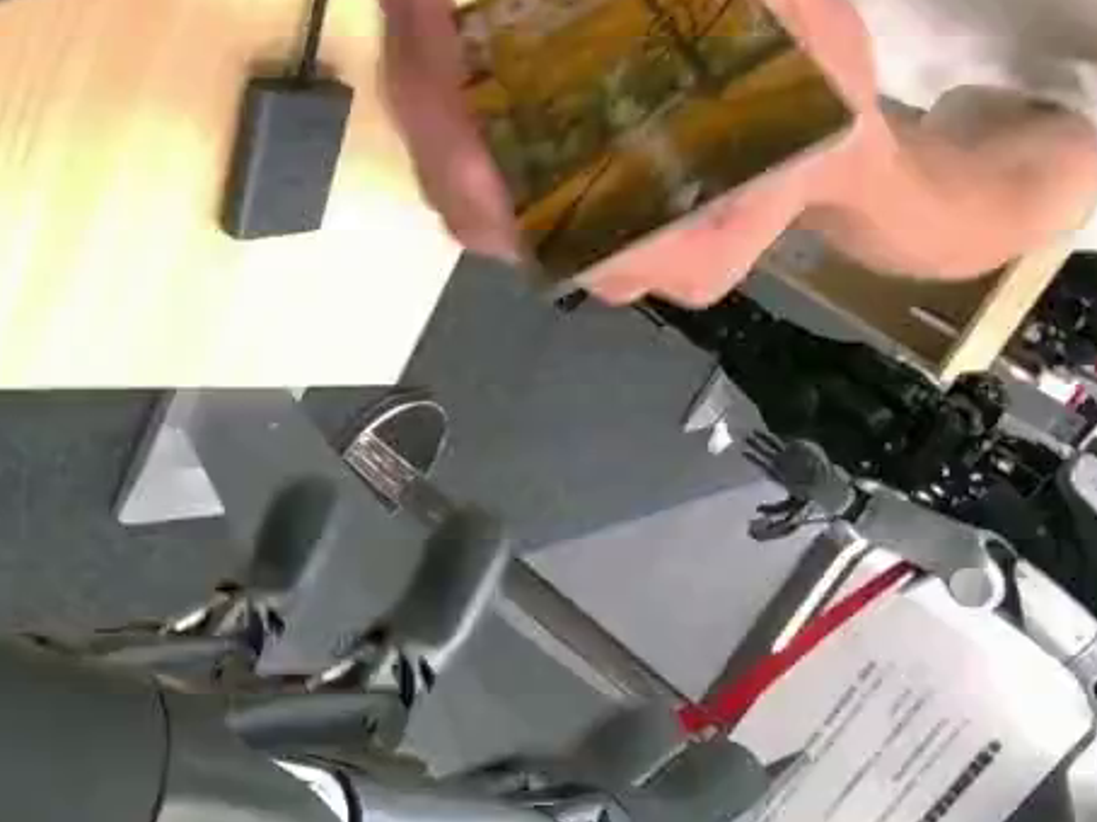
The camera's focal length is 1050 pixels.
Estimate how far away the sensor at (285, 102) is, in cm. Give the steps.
True size: about 4.9 cm
Edges: (242, 92), (346, 117)
Size in the image = sqrt((346 - 242)^2 + (117 - 92)^2) = 107 px
Depth = focal length * true size / size in the image = 1050 * 4.9 / 107 = 48.1 cm
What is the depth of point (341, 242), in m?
0.549
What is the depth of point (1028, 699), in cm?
651.0
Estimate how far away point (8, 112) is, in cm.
36.7
